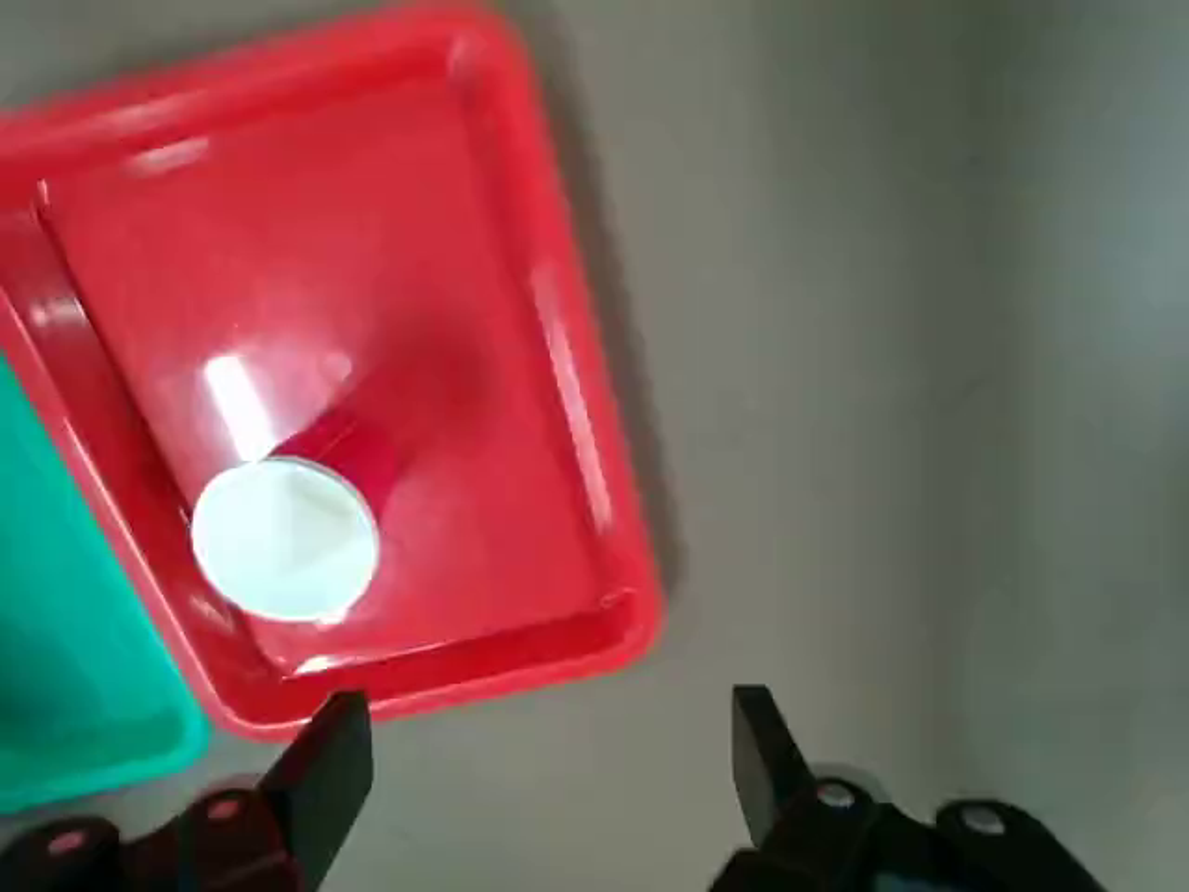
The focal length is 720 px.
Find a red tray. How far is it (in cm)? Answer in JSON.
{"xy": [307, 209], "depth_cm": 33.9}
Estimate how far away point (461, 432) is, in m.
0.380
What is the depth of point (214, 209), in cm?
33.7
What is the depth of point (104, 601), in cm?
40.5
